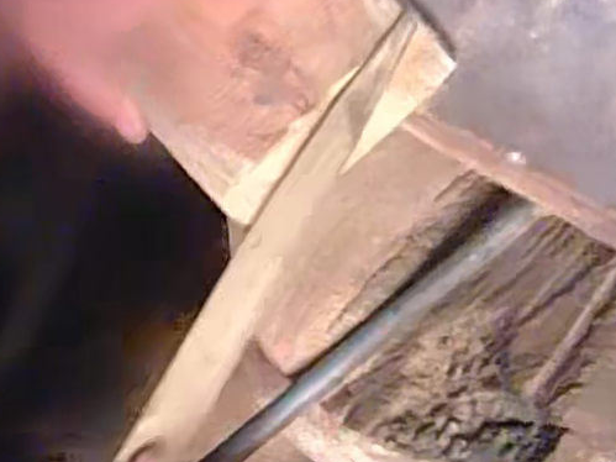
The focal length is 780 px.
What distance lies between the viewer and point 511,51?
42.9cm

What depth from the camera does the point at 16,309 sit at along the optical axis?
1.782 ft

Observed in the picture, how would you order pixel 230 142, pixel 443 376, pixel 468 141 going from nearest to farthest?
pixel 230 142 → pixel 468 141 → pixel 443 376

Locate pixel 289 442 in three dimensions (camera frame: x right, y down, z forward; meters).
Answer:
(-0.020, 0.220, 0.800)

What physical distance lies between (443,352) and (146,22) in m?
0.320

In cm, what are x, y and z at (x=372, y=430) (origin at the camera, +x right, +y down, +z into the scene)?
(4.4, 13.7, 53.4)

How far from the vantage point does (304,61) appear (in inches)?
14.84

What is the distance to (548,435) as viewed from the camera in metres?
0.479

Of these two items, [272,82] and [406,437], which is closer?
[272,82]

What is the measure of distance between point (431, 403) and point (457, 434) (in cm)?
2.9

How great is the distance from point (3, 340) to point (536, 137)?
37.9 cm

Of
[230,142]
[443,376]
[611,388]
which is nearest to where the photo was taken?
[230,142]

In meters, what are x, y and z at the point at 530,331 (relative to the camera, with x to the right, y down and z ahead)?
(0.147, 0.067, 0.526)

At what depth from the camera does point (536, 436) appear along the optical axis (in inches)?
19.08

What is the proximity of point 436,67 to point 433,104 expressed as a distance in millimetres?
19

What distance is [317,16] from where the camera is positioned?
0.384 meters

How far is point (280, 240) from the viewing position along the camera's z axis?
36.8 centimetres

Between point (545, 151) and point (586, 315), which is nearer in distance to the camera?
point (545, 151)

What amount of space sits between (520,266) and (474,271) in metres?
0.032

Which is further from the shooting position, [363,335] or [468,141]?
[363,335]

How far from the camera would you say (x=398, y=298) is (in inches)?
22.83

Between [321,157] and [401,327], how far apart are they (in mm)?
238

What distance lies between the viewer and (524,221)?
584mm
